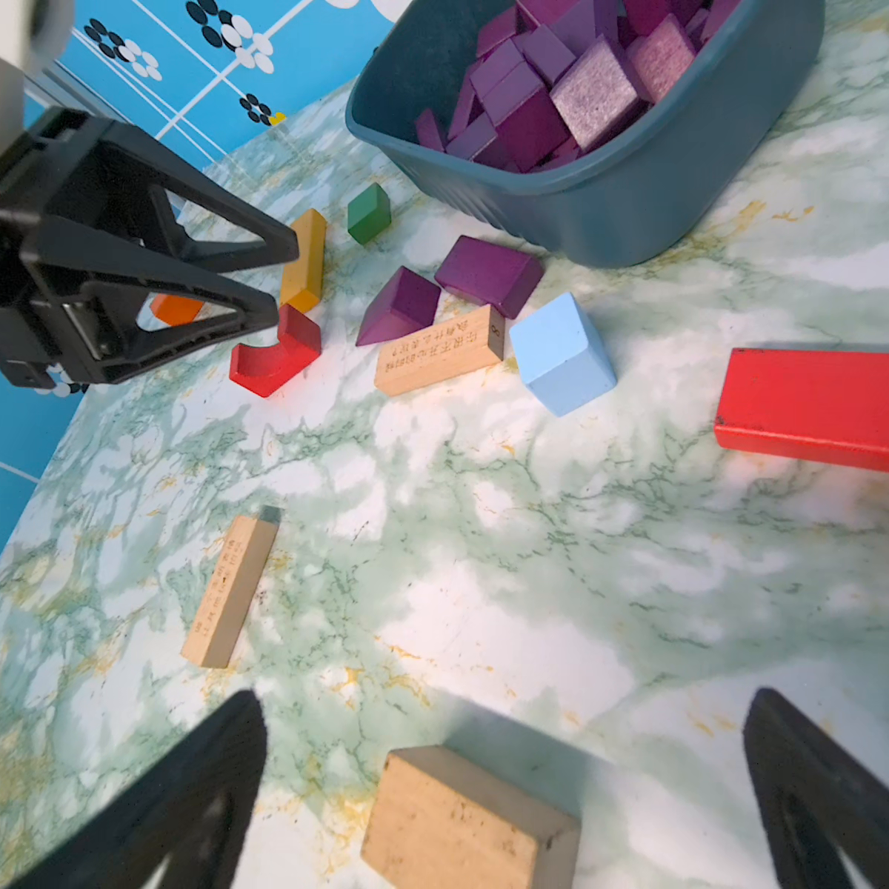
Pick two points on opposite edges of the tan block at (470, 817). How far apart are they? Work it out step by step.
Physical span: about 6.4 cm
Edges: (368, 817), (574, 817)
Span in pixels = 574 - 368 = 206 px
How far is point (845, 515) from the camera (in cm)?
14.8
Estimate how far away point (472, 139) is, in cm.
27.5
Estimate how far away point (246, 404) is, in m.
0.354
